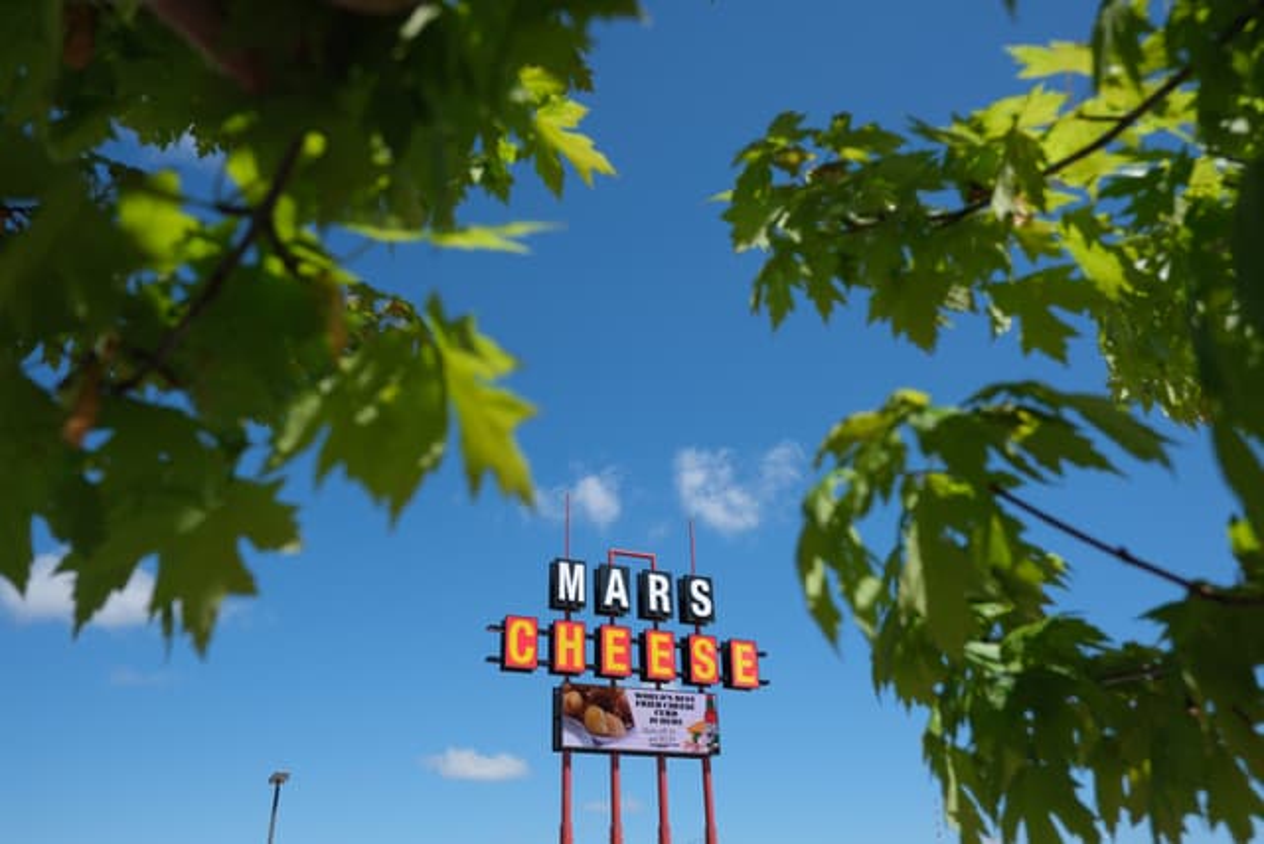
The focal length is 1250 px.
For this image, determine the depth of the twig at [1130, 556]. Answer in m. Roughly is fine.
about 0.80 metres
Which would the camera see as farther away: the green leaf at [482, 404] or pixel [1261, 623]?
pixel [1261, 623]
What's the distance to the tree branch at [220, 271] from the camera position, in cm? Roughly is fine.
about 67 centimetres
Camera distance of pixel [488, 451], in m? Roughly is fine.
about 0.65 metres
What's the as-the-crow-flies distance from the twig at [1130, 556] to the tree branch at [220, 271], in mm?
about 579 millimetres
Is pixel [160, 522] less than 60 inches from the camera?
yes
